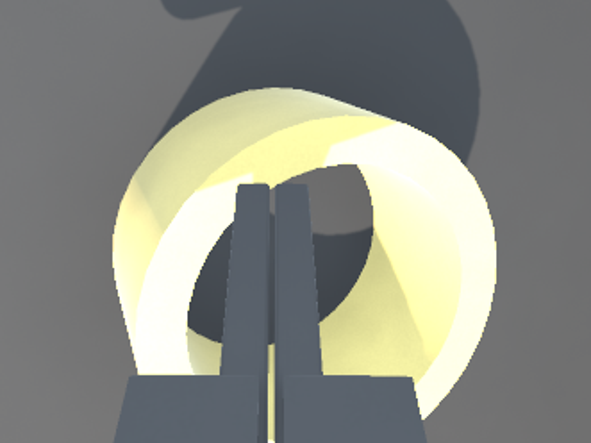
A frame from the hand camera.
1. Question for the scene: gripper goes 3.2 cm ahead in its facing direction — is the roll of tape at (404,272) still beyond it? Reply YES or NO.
YES
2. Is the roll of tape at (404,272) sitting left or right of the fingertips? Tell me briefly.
right
